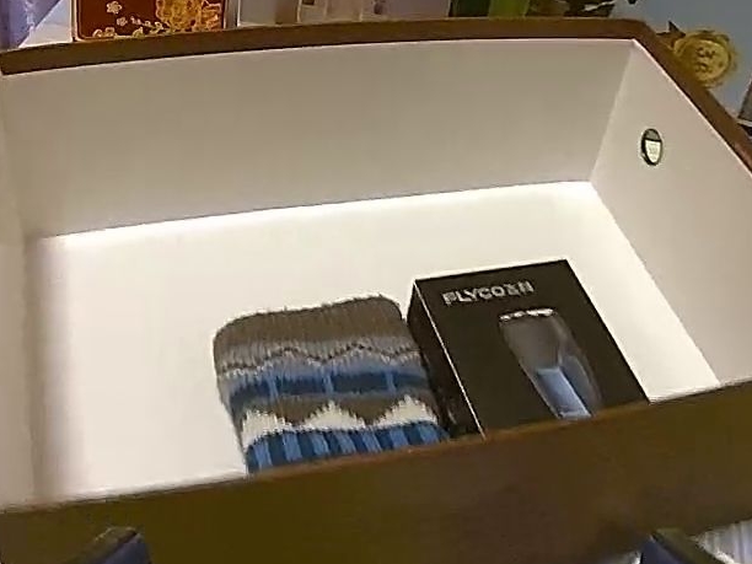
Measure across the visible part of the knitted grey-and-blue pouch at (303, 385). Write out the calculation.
Actual span ≈ 8.8 cm
Endpoints: (221, 399), (423, 367)
Span in pixels = √((423 − 221)² + (399 − 367)²) = 205 px
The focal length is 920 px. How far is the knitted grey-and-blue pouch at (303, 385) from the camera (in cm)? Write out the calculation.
Distance from the camera = focal length × actual span / span in pixels = 920 × 8.8 / 205 = 39.5 cm
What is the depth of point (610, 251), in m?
0.51
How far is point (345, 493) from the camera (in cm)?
26.2
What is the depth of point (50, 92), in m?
0.40
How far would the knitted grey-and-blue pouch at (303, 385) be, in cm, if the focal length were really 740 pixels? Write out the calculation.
Distance from the camera = focal length × actual span / span in pixels = 740 × 8.8 / 205 = 31.8 cm
